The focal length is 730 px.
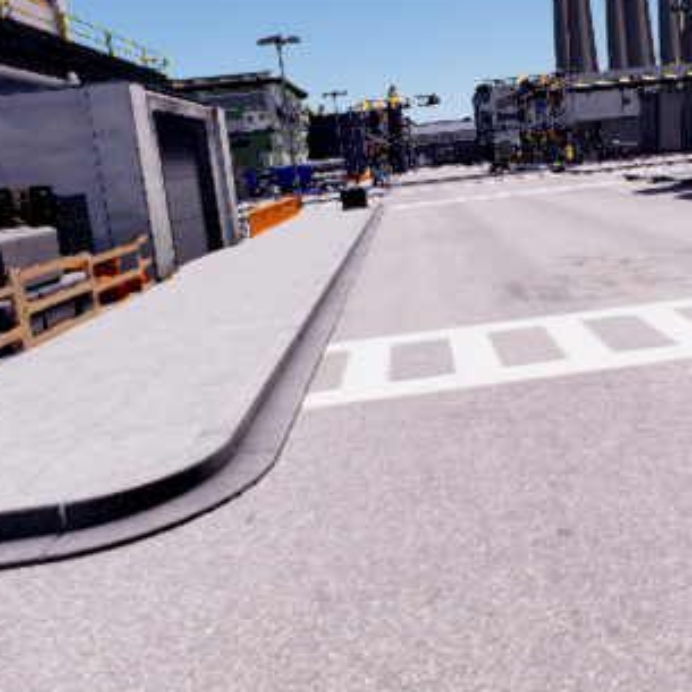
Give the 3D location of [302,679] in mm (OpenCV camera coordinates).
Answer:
(-178, 1706, 4206)

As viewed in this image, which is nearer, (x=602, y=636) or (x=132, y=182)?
(x=602, y=636)

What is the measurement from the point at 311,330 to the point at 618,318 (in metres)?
4.88

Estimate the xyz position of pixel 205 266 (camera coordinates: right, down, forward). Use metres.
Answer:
(-3.81, -2.36, 21.33)

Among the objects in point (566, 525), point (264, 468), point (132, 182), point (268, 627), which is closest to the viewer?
point (268, 627)

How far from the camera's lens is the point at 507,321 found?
36.3ft

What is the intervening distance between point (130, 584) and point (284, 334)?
5834mm

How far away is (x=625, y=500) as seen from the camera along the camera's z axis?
5.27 metres

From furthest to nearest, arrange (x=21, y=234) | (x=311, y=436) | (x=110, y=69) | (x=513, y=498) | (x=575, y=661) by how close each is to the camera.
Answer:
(x=110, y=69) → (x=21, y=234) → (x=311, y=436) → (x=513, y=498) → (x=575, y=661)

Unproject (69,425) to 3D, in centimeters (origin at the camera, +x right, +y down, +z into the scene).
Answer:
(-279, 74, 841)

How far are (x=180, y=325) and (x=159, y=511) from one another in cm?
699

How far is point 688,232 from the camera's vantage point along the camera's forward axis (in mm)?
17336

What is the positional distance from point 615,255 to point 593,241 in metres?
2.61

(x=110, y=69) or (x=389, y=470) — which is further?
(x=110, y=69)

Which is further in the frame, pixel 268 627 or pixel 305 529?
pixel 305 529

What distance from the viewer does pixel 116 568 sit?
5781 mm

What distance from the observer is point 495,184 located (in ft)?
177

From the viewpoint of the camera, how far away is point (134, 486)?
21.1 feet

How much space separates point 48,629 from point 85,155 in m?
15.2

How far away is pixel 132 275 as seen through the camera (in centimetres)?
1709

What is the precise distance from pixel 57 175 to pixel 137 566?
589 inches

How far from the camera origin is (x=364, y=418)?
311 inches

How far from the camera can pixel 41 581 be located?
5799 millimetres
